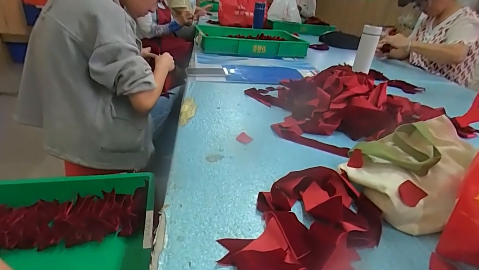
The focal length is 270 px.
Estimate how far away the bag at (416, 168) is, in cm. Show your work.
Opposite edges: (358, 142), (440, 231)
Actual size ≈ 21.0 cm
Size in the image = √((440 - 358)² + (231 - 142)²) = 121 px
Distance from the camera = focal length × actual size / size in the image = 270 × 21.0 / 121 = 46.9 cm
